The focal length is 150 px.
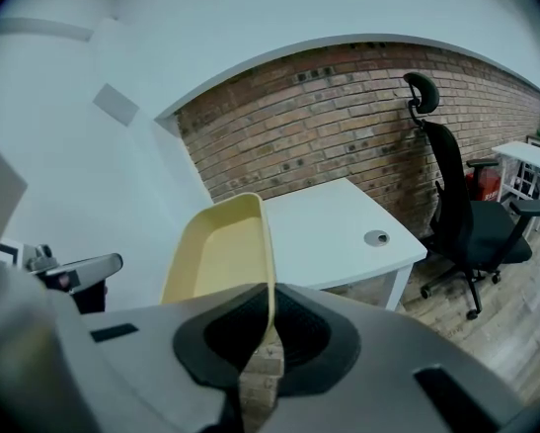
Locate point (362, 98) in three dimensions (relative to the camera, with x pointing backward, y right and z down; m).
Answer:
(-0.554, 0.463, -0.596)

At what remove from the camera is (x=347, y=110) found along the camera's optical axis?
597mm

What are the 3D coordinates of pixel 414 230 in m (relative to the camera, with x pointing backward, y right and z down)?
(-0.853, 1.086, 0.114)

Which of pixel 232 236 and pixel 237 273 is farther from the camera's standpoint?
pixel 232 236

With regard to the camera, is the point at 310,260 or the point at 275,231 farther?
the point at 275,231

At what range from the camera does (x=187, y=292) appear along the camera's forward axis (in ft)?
0.516

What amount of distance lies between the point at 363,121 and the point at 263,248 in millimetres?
842

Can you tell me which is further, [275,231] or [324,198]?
[324,198]

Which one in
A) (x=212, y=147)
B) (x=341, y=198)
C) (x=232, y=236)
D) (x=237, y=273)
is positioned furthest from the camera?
(x=212, y=147)

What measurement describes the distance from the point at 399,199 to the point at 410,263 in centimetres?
74.9

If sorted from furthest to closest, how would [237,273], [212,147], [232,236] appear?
[212,147], [232,236], [237,273]

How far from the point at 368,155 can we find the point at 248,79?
745 mm

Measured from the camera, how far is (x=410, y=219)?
81.7cm

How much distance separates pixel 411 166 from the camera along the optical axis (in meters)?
0.658

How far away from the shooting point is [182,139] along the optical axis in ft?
2.503

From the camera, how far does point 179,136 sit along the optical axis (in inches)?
29.35

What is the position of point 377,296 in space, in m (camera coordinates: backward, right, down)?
(-0.797, 0.715, 0.538)

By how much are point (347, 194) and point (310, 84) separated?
22.25 inches

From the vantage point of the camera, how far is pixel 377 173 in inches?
28.25

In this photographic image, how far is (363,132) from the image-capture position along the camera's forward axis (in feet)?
2.083

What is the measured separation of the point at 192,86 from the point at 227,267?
0.786 meters

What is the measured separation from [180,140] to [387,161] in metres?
1.203

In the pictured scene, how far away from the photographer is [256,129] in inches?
27.71
